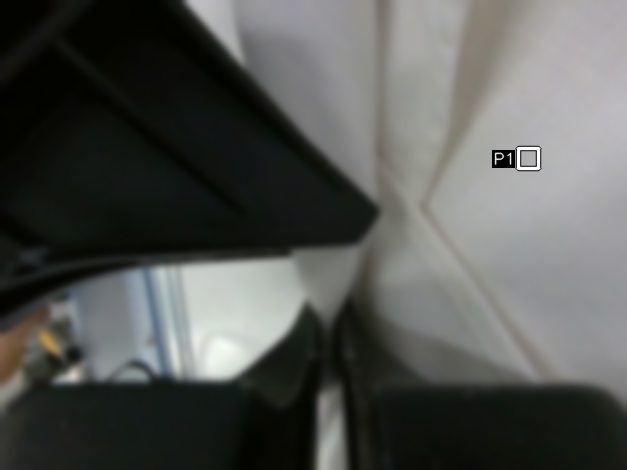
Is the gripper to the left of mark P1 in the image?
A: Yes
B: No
A

